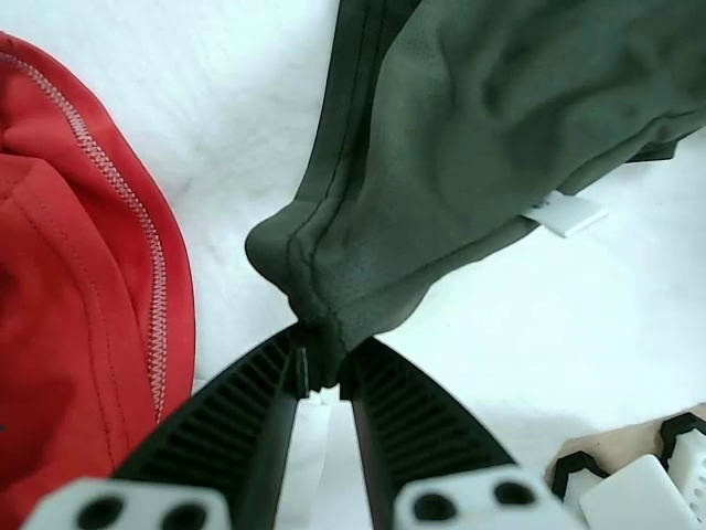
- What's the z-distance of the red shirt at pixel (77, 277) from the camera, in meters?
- 0.188 m
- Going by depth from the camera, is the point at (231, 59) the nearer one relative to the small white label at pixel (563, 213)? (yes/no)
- No
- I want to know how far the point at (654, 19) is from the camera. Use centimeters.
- 18.6 cm
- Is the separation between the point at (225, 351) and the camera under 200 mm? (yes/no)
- No
